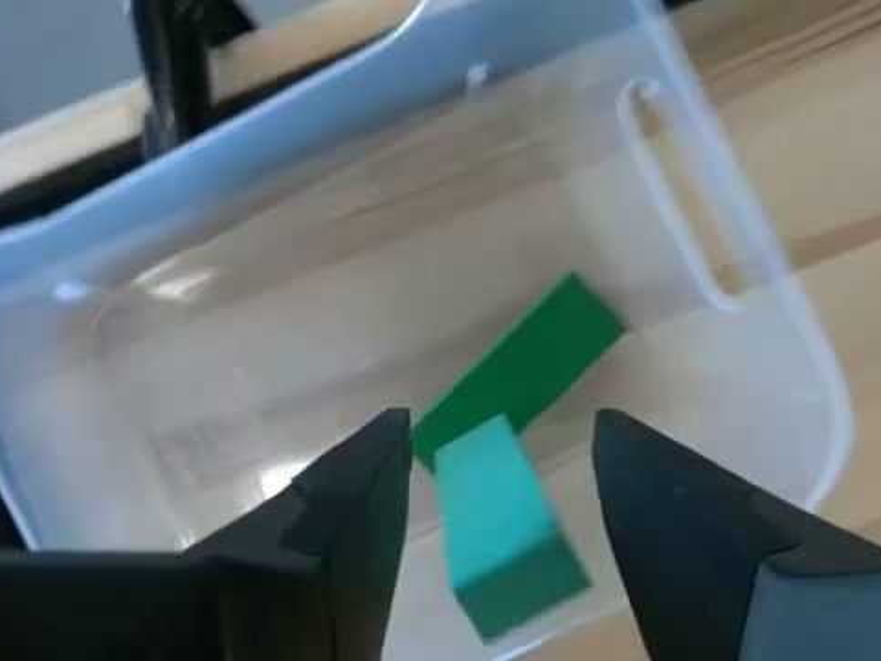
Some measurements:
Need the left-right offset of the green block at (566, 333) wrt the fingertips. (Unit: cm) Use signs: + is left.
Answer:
-2.4
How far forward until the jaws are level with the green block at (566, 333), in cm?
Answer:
7.9
